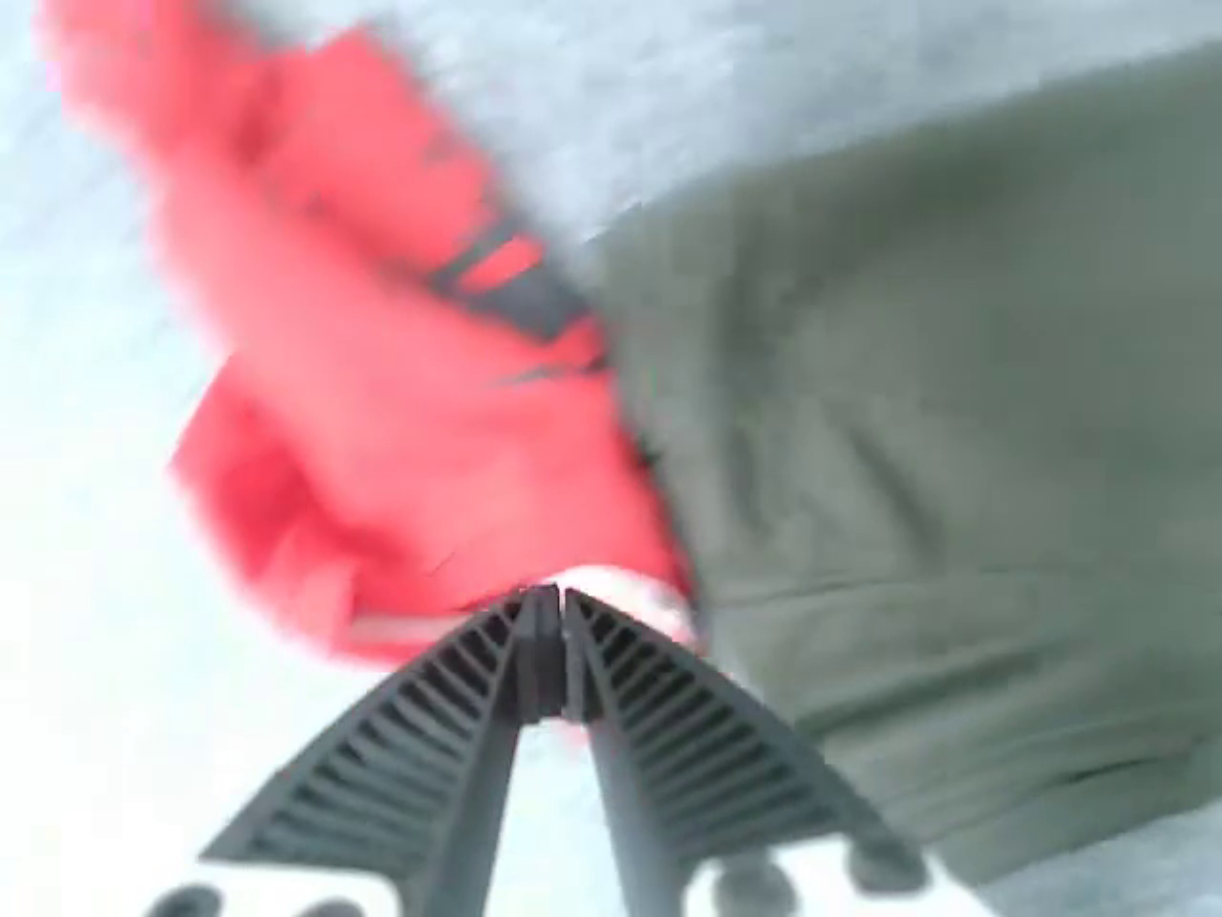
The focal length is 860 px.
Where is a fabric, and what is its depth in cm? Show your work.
Position in the image: (923, 383)
Edge pixels: (898, 135), (1093, 838)
Span in pixels = √((1093 - 898)² + (838 - 135)²) = 730 px
Physical span ≈ 21.1 cm
Depth = focal length · physical span / span in pixels = 860 · 21.1 / 730 = 24.9 cm
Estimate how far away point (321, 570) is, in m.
0.212
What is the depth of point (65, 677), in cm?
29.9
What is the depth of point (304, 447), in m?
0.229
